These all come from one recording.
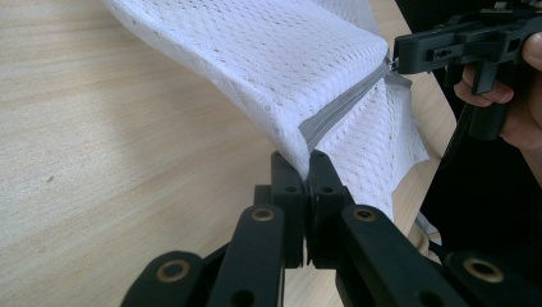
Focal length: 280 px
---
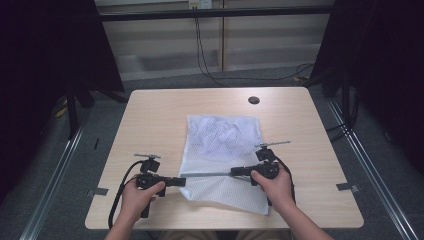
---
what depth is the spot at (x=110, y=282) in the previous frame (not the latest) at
102 millimeters
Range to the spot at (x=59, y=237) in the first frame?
96 millimeters
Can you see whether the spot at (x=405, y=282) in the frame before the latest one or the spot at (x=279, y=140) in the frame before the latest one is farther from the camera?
The spot at (x=279, y=140) in the frame before the latest one
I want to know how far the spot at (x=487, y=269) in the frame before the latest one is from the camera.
54 millimeters
